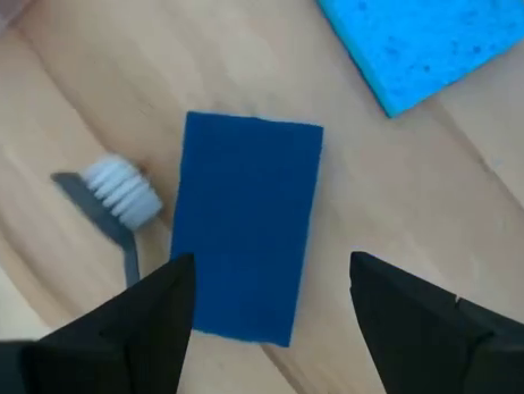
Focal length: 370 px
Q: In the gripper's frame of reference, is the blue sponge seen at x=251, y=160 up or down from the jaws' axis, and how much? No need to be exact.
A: Up by 0.02 m
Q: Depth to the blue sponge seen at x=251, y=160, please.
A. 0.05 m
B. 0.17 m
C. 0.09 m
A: B. 0.17 m
